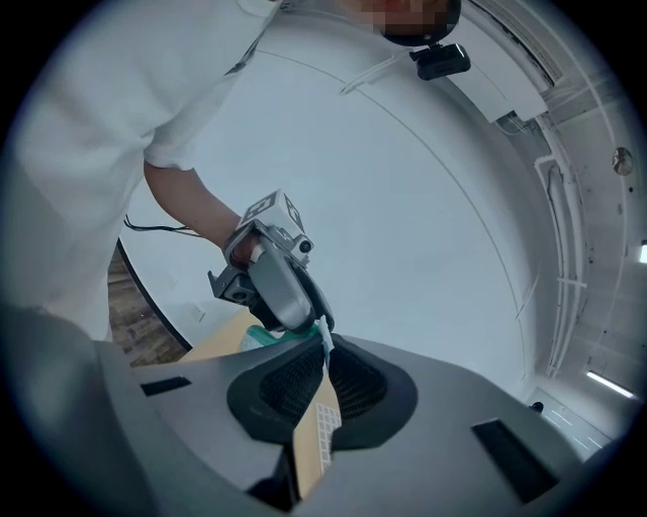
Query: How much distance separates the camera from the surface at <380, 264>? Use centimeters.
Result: 80.0 cm
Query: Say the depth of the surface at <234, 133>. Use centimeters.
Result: 69.8 cm
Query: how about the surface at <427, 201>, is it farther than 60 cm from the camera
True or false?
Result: True
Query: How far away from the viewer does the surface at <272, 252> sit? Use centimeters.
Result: 15.0 cm
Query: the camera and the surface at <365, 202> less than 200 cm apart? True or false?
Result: True
